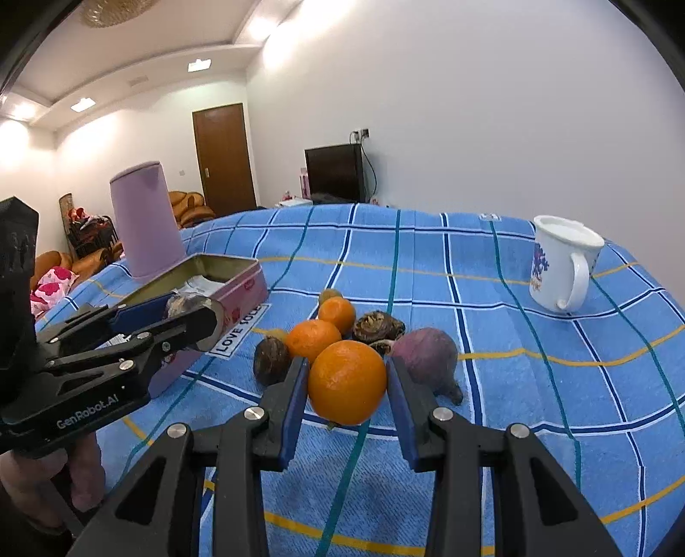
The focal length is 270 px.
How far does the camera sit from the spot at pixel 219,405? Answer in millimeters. 175 mm
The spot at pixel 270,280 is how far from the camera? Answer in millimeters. 361 mm
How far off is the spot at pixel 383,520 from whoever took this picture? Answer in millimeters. 94 mm
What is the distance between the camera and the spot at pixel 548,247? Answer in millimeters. 224 mm
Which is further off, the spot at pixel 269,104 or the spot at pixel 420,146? the spot at pixel 269,104
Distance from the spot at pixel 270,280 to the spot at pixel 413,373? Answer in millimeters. 258 mm
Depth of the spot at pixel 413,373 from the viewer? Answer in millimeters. 157 mm
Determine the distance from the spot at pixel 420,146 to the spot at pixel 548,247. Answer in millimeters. 1390 mm
